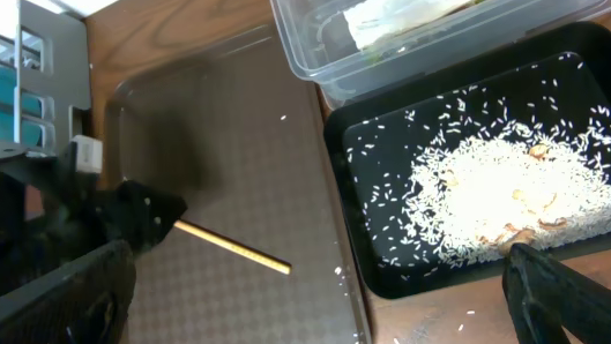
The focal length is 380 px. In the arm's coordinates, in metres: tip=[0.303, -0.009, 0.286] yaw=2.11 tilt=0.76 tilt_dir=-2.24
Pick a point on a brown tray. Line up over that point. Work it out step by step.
Brown tray: pixel (203, 141)
Spot straight below the gripper: (412, 253)
Gap right in the picture: about -0.246 m
Gap up in the picture: about 0.130 m
Picture right, in the arm's axes = (cos(yaw), sin(yaw)) = (cos(2.11), sin(2.11)) = (-0.513, 0.858)
Picture up, in the arm's axes = (-sin(yaw), cos(yaw)) = (-0.858, -0.513)
Move = gap right * picture right + gap up * picture up = -0.246 * (-0.513, 0.858) + 0.130 * (-0.858, -0.513) = (0.015, -0.278) m
Target = tip + move = (0.303, -0.009) + (0.015, -0.278) = (0.318, -0.287) m
Distance to move = sqrt(0.015^2 + (-0.278)^2) = 0.278 m
Lined up already (within 0.02 m)? 0.278 >= 0.02, so no
